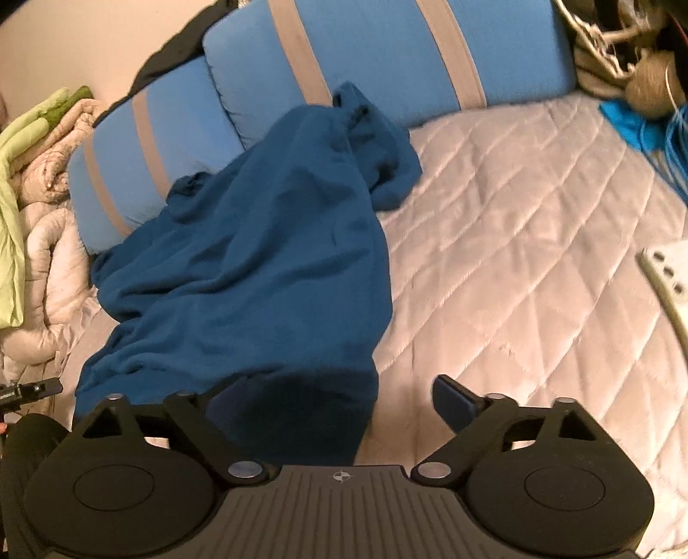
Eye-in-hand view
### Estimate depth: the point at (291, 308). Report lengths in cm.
around 26.1 centimetres

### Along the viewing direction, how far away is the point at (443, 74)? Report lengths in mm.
around 349 millimetres

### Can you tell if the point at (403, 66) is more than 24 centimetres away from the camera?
yep

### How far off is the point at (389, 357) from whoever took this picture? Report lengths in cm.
around 21.0 centimetres

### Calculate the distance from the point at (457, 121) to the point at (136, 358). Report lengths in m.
around 0.488 metres

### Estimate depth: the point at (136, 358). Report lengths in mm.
around 307 millimetres

